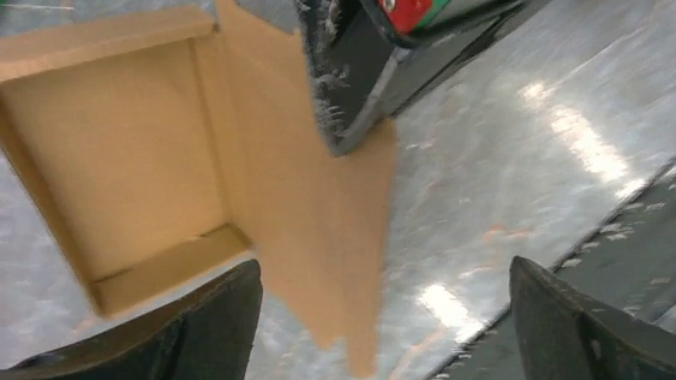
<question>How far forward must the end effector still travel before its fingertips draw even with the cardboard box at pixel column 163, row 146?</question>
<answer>~9.2 centimetres</answer>
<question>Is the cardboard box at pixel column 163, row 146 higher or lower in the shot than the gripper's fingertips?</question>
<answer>Higher</answer>
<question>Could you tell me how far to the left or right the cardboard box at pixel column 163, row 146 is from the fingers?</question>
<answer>Left 10.9 centimetres</answer>
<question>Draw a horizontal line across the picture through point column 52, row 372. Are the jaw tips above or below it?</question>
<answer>Above</answer>
